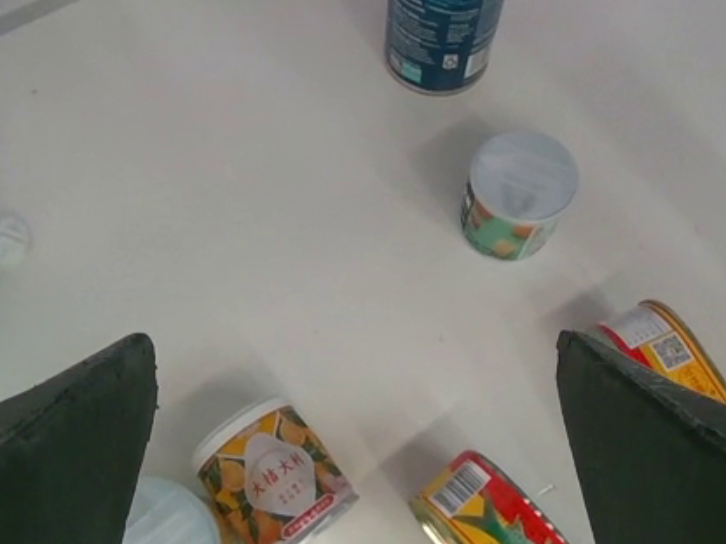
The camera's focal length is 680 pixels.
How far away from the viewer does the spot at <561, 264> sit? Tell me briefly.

478mm or so.

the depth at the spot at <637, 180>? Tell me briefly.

I'd estimate 507mm.

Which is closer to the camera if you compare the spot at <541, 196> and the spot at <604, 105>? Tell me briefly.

The spot at <541, 196>, by the look of it.

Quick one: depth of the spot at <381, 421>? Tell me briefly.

It's 432mm away.

